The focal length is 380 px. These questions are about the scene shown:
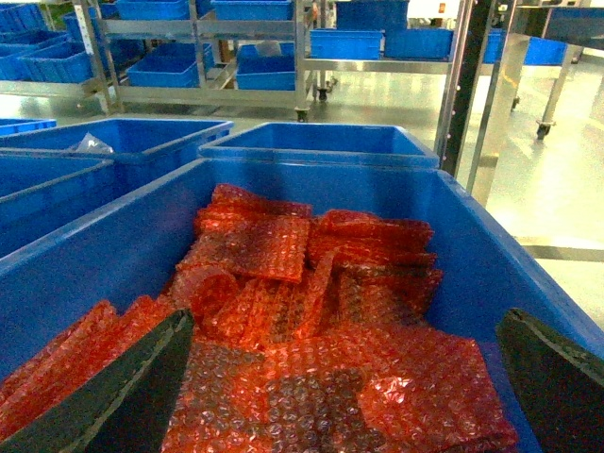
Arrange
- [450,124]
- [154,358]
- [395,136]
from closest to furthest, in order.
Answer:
[154,358]
[450,124]
[395,136]

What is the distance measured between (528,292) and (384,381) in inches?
4.26

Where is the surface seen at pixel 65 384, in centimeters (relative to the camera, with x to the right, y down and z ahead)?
(-14.3, 8.9, 22.3)

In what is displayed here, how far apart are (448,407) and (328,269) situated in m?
0.181

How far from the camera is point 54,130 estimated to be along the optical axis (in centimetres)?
81.8

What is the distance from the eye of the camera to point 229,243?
17.22 inches

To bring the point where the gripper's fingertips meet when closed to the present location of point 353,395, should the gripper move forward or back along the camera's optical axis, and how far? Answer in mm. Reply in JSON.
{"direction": "forward", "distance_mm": 138}

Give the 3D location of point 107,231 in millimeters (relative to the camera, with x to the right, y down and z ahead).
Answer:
(-170, -3, 322)

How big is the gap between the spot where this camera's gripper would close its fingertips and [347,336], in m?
0.192

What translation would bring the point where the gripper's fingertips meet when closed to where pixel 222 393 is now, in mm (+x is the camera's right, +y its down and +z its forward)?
(-63, 78, 141)

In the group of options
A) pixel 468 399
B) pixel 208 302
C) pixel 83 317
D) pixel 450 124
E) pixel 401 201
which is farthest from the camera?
pixel 450 124

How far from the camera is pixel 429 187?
0.517 meters

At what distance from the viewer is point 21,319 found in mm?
243

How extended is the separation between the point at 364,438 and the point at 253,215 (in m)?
0.328

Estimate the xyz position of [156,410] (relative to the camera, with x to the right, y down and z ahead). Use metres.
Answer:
(-0.032, 0.037, 0.080)

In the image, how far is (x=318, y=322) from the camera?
32.0 cm

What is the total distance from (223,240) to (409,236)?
222mm

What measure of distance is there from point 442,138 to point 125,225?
2.066ft

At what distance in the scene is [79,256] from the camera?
29.0 cm

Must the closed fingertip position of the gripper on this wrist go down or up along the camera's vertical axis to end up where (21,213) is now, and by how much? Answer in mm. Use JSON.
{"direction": "up", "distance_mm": 45}

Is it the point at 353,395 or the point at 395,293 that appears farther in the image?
the point at 395,293

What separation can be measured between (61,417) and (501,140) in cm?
82.3

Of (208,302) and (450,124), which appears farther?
(450,124)

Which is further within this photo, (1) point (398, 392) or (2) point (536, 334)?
(1) point (398, 392)

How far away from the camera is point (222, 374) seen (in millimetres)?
256

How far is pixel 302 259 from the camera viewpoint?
40.6 cm

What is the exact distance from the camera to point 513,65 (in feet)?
2.199
